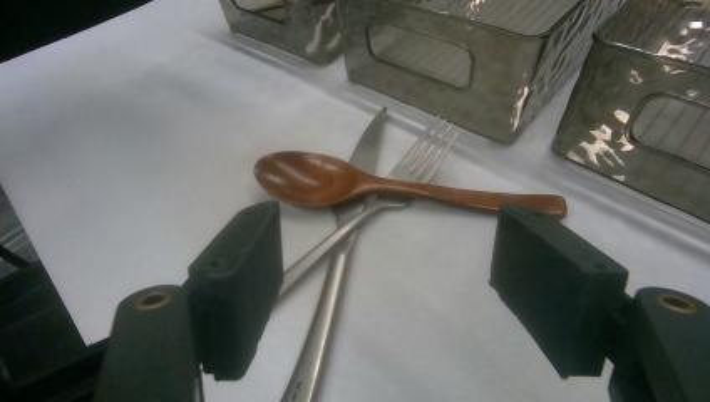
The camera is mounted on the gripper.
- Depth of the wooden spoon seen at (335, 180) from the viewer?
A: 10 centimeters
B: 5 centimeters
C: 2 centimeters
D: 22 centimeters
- D
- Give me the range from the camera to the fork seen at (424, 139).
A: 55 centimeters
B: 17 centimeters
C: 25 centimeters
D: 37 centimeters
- C
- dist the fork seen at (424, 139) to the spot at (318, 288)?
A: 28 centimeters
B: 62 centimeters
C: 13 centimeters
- C
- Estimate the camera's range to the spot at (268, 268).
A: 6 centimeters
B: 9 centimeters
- B
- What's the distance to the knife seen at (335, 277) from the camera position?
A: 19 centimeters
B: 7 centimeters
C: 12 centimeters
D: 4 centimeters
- A
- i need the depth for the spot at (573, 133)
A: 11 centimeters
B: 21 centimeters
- B
